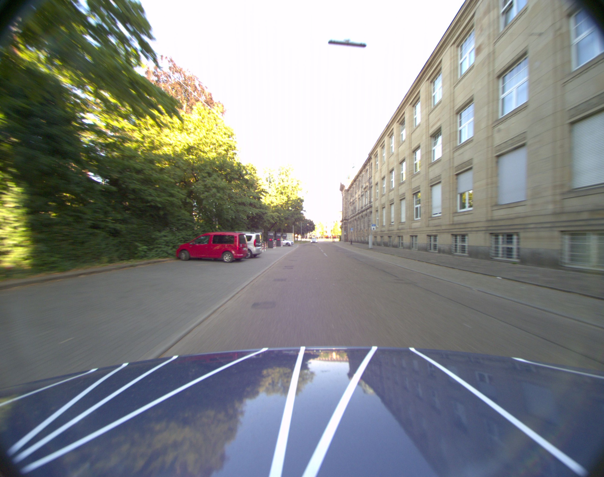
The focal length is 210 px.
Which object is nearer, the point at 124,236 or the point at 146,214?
the point at 124,236

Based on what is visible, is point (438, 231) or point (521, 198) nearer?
point (521, 198)

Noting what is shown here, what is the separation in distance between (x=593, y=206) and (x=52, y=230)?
62.3 ft

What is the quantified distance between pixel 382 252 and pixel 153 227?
60.2 feet

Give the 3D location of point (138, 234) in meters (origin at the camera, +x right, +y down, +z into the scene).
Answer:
(-8.77, -0.35, 11.27)

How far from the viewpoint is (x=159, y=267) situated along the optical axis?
10480mm

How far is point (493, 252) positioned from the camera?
37.9ft

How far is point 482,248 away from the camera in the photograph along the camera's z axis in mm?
12098

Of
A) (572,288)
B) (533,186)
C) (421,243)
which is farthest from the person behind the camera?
(421,243)

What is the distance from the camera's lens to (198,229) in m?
16.8

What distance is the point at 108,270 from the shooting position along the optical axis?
8994 millimetres

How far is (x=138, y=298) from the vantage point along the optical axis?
5.60 metres

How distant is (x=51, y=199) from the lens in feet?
26.4

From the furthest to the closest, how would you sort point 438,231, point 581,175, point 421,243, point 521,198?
point 421,243, point 438,231, point 521,198, point 581,175

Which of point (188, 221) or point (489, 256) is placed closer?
point (489, 256)

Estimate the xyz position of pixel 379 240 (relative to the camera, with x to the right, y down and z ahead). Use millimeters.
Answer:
(11397, -3, 31617)

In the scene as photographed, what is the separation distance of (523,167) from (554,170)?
180 cm

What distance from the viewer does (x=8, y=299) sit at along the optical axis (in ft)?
17.2

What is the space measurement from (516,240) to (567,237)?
208 centimetres

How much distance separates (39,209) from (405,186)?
25.9m

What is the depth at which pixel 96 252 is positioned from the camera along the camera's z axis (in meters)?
8.99

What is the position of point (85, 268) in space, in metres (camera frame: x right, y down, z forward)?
(-8.78, 1.11, 8.55)

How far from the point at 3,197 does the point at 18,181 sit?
27.8 inches
